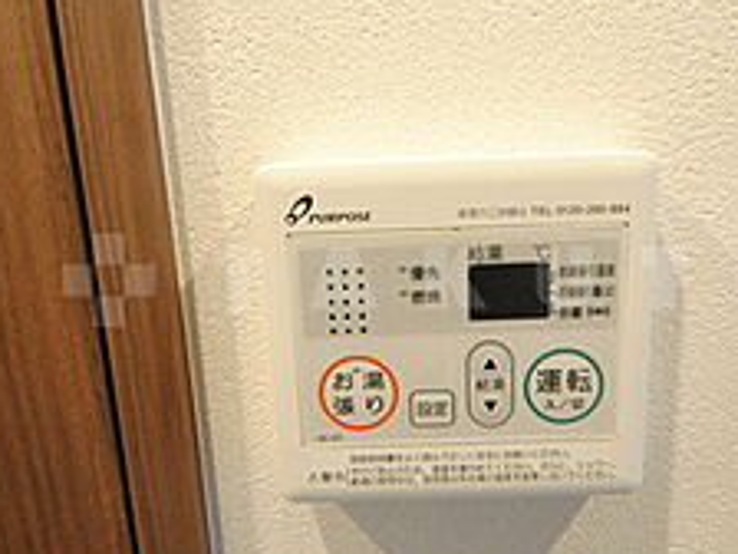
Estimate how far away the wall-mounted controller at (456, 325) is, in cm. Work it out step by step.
Edges: (272, 325), (651, 325)
Physical size ≈ 13.6 cm
Size in pixels = 651 - 272 = 379 px
Focal length ≈ 530 px
Distance = focal length · physical size / size in pixels = 530 · 13.6 / 379 = 19.0 cm
